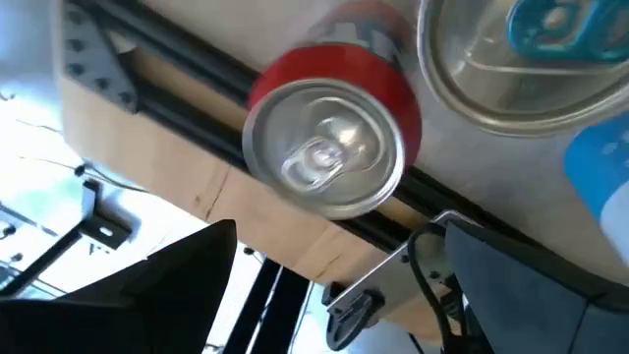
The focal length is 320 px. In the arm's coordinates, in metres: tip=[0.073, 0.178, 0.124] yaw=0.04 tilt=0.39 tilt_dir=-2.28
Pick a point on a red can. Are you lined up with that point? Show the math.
Red can: pixel (334, 138)
Going straight down, the gripper lands at: (354, 206)
Offset right in the picture ≈ -0.009 m
Offset up in the picture ≈ 0.027 m
Picture right, in the arm's axes = (cos(yaw), sin(yaw)) = (cos(0.04), sin(0.04)) = (0.999, 0.040)
Picture up, in the arm's axes = (-sin(yaw), cos(yaw)) = (-0.040, 0.999)
Move = offset right × picture right + offset up × picture up = -0.009 × (0.999, 0.040) + 0.027 × (-0.040, 0.999) = (-0.010, 0.027) m
Goal = tip + move = (0.073, 0.178) + (-0.010, 0.027) = (0.063, 0.205) m
Distance to move = √((-0.010)² + 0.027²) = 0.029 m
Lined up (within 0.02 m)? 0.029 ≥ 0.02, so no
